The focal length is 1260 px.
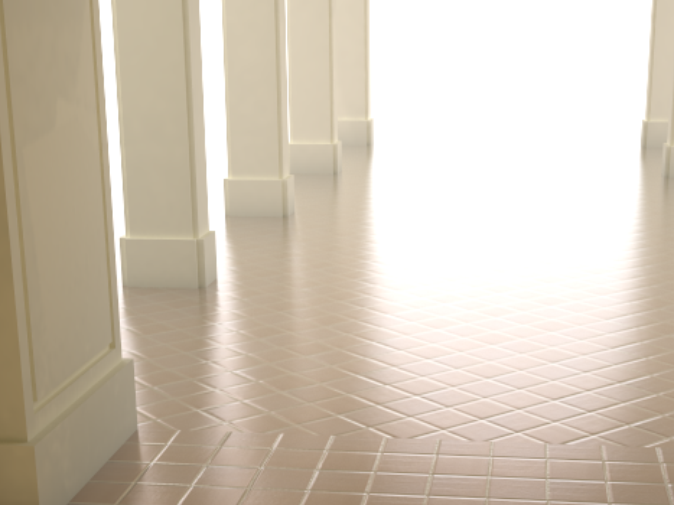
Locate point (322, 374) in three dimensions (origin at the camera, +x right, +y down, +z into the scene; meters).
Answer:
(-0.09, 0.81, 8.31)

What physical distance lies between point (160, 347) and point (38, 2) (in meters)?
3.58

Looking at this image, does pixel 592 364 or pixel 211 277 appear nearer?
pixel 592 364

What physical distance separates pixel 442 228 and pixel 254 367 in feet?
18.5

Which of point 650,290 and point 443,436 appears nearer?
point 443,436

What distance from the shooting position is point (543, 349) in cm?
885

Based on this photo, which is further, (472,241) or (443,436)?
(472,241)

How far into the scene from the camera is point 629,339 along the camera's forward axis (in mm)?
9093

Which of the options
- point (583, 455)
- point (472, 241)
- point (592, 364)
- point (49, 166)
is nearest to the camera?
point (49, 166)

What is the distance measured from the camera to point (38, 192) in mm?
5941

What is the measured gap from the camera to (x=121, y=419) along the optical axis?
275 inches

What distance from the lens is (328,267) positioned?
11.8 metres

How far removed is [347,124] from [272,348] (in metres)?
13.5

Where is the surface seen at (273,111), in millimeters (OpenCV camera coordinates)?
(-710, -1563, 14508)

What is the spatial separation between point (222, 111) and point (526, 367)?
2171cm

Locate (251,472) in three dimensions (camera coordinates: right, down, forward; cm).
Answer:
(-45, 115, 653)

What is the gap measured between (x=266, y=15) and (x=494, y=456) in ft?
28.2

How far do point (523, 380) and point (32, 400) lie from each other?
11.4ft

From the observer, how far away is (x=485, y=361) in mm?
8580

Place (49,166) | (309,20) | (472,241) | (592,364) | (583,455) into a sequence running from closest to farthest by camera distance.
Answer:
(49,166)
(583,455)
(592,364)
(472,241)
(309,20)

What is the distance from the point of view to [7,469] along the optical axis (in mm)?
5773

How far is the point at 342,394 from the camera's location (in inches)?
310

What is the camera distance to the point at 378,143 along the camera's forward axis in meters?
22.4
